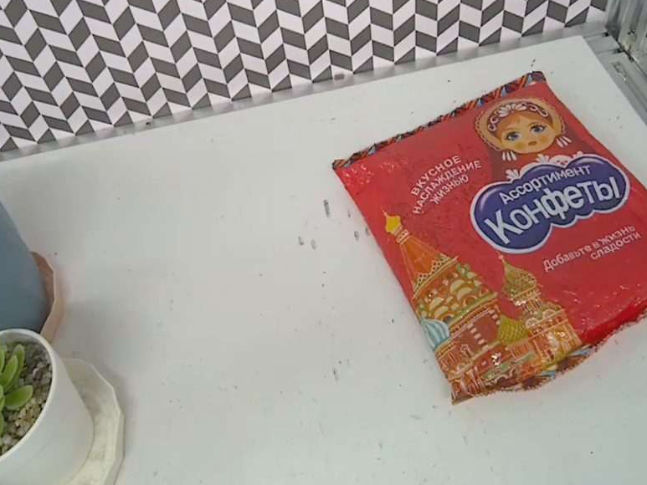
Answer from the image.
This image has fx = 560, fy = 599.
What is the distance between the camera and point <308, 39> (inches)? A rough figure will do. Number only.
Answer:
24
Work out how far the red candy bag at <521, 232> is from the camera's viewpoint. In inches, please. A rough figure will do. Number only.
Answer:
18
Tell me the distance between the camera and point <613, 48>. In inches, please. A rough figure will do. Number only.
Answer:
25
